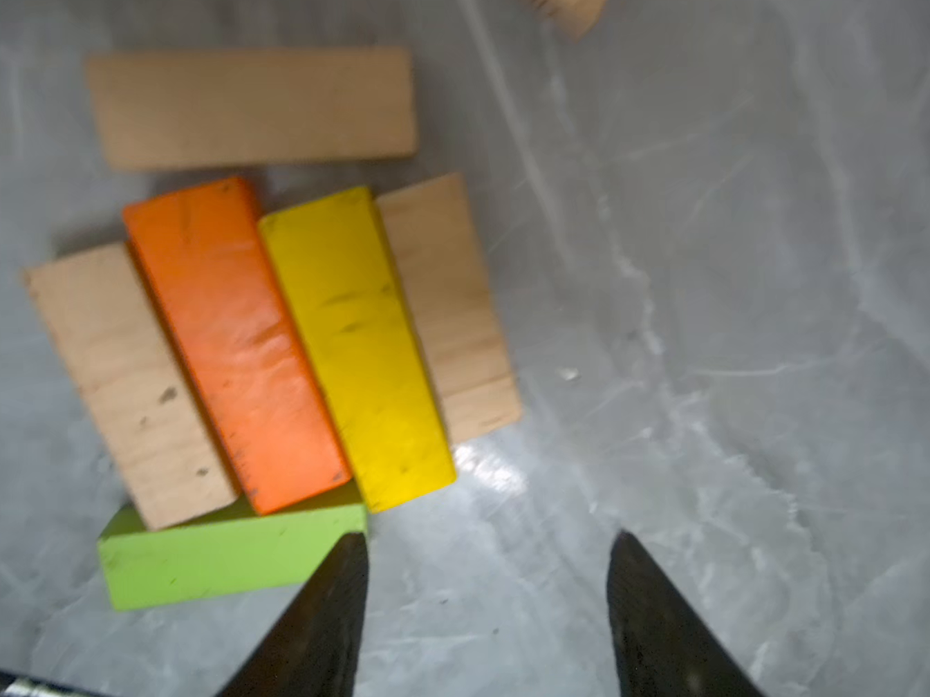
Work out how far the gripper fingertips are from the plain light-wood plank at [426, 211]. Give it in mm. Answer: About 83 millimetres straight-line.
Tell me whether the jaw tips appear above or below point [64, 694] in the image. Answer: The jaw tips appear above point [64, 694] in the image.
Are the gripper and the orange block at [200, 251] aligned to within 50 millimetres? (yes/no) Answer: No.
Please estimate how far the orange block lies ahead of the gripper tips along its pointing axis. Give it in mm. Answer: Around 51 millimetres forward.
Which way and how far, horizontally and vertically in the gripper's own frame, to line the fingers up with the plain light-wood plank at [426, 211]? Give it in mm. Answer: You'd move 16 millimetres left and 50 millimetres up.
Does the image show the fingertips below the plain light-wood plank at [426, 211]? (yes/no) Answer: Yes.
